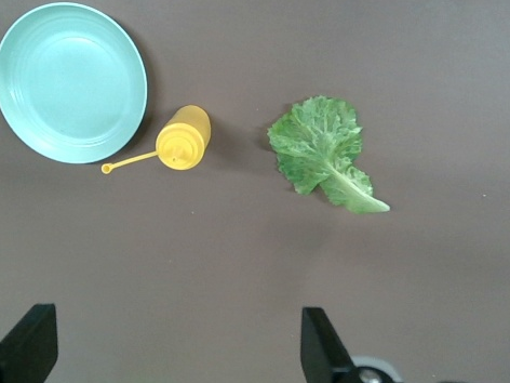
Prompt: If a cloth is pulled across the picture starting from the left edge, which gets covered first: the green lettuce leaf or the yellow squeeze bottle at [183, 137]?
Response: the yellow squeeze bottle

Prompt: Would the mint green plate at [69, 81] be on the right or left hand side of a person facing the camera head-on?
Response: right

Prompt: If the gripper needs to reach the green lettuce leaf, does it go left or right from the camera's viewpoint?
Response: right

